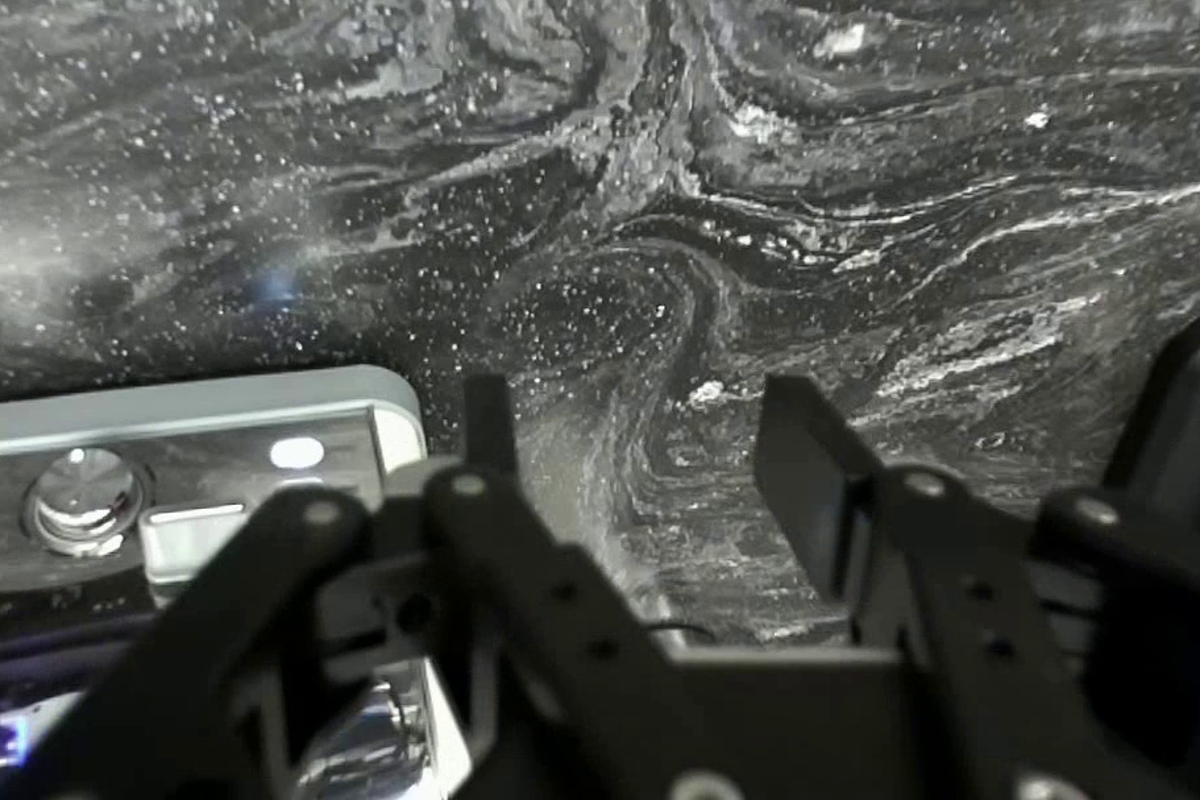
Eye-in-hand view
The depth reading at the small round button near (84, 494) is 28.9 cm.
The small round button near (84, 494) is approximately 3.1 cm in width.
